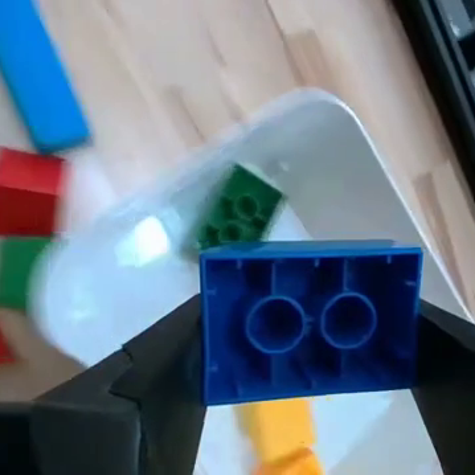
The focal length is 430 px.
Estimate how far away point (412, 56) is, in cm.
30.2
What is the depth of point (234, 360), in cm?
9.0
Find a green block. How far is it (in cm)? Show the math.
Position in the image: (19, 250)
Edge pixels: (1, 306), (26, 236)
Apparent span = √((26 - 1)² + (306 - 236)²) = 74 px
Physical span ≈ 3.2 cm
Depth = focal length × physical span / apparent span = 430 × 3.2 / 74 = 18.6 cm
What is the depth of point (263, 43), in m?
0.254
